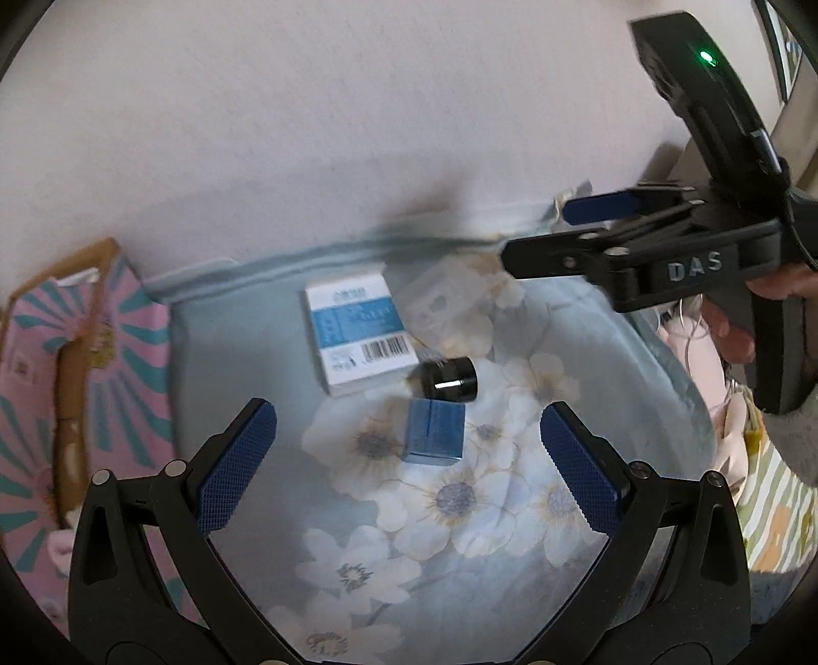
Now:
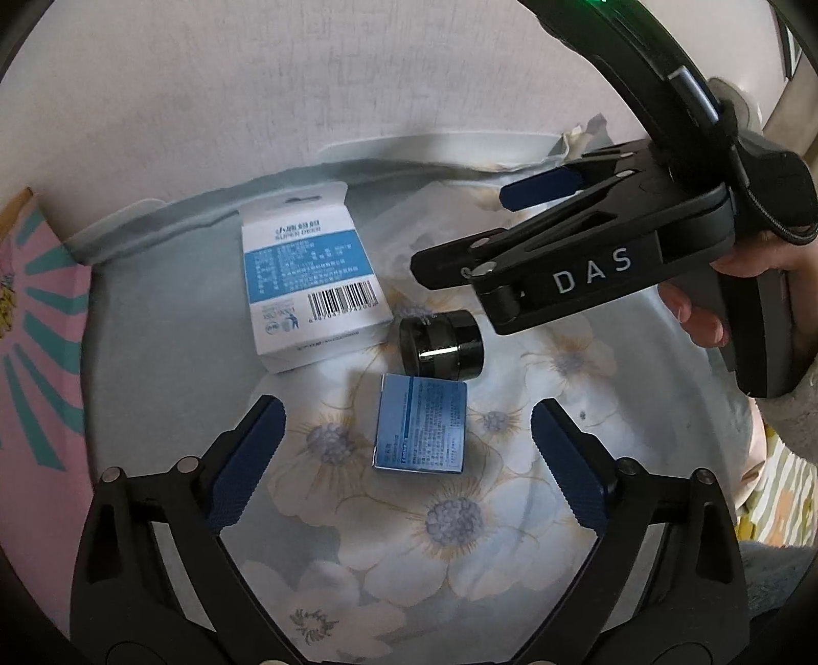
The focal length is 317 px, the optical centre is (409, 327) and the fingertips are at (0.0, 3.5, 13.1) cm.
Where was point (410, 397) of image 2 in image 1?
[430, 413]
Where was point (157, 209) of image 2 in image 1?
[230, 267]
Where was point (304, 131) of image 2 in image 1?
[349, 213]
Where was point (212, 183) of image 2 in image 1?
[275, 248]
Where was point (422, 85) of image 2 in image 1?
[440, 175]
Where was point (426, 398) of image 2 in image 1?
[440, 414]
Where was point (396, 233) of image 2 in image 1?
[420, 296]
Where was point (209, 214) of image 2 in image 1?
[273, 272]
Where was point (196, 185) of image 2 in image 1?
[261, 248]
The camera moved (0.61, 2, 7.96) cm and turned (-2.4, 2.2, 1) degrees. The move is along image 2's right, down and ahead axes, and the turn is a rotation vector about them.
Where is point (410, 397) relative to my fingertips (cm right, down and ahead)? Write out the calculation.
In image 1: (430, 413)
Lens distortion: small
With the camera's turn undone = (430, 413) rotated by (2.4, -2.2, -1) degrees = (419, 398)
Parallax in x = 419 − 410 = 9 px, too small to triangulate
Estimated depth ≈ 15.4 cm
Right of the camera = (x − centre x) × depth ÷ focal length = (410 − 409) × 15.4 ÷ 317 = 0.0 cm
Down from the camera = (y − centre y) × depth ÷ focal length = (397 − 327) × 15.4 ÷ 317 = 3.4 cm
Offset = (right, down, depth) − fingertips = (0.0, 3.4, 15.4) − (0.0, 3.5, 13.1) = (0.0, -0.1, 2.3) cm
Would closing now pinch that exact spot? no
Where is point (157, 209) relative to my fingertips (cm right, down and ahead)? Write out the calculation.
In image 1: (230, 267)
Lens distortion: too large to triangulate
Estimated depth ≈ 15.8 cm
Right of the camera ≈ -17.7 cm
Down from the camera ≈ -8.3 cm
Offset = (right, down, depth) − fingertips = (-17.7, -8.3, 15.8) − (0.0, 3.5, 13.1) = (-17.7, -11.8, 2.7) cm
Would closing now pinch that exact spot? no
